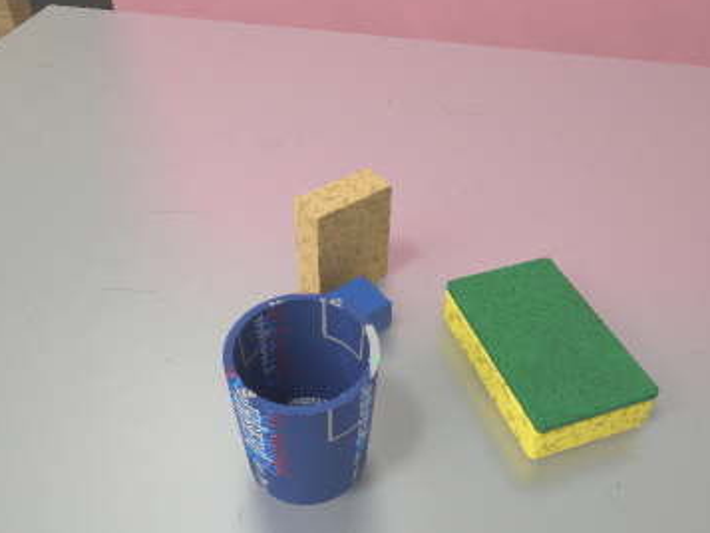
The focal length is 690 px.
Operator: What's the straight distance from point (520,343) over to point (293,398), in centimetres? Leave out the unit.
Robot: 12.1
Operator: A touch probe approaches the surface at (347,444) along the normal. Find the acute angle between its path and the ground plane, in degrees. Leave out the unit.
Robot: 3
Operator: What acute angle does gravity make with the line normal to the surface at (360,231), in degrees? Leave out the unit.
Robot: 90
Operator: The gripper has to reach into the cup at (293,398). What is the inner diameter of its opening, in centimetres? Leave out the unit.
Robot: 5.8
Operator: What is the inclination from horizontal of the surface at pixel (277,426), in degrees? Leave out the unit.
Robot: 88
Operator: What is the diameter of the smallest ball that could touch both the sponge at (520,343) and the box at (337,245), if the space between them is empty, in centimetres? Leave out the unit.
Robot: 4.6
